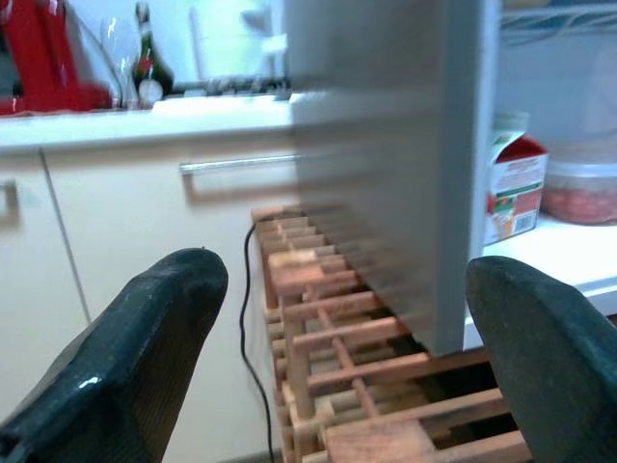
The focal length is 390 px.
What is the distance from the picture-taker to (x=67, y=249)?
0.59 meters

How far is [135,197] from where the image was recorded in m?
0.59

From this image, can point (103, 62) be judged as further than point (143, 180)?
Yes

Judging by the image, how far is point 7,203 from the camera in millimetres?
559

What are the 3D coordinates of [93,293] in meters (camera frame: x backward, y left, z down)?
(-0.618, 0.346, 0.099)

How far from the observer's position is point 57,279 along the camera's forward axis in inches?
23.65

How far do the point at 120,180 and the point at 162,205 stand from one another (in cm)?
6.8

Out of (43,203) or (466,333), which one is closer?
(466,333)

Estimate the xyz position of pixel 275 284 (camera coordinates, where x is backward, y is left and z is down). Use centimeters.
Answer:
(-38.9, 3.7, 5.2)

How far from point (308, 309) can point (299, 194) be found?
0.33m

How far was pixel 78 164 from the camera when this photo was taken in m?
0.56

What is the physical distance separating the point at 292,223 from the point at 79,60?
2.271ft

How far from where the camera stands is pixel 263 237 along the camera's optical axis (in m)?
0.54

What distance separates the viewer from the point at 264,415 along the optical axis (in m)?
0.76

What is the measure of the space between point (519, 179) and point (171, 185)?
18.64 inches

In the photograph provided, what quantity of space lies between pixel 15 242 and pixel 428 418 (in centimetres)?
62.0

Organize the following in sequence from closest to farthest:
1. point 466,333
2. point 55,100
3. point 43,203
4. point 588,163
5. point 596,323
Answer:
point 596,323, point 466,333, point 588,163, point 43,203, point 55,100

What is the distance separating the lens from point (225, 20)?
0.85m

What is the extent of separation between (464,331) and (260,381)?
552 millimetres

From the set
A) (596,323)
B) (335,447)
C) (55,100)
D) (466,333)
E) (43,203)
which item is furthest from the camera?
(55,100)

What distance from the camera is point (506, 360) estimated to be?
8.5 centimetres

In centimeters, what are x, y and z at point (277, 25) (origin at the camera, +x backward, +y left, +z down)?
(-87.1, 8.0, -45.5)

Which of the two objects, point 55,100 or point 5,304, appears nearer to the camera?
point 5,304
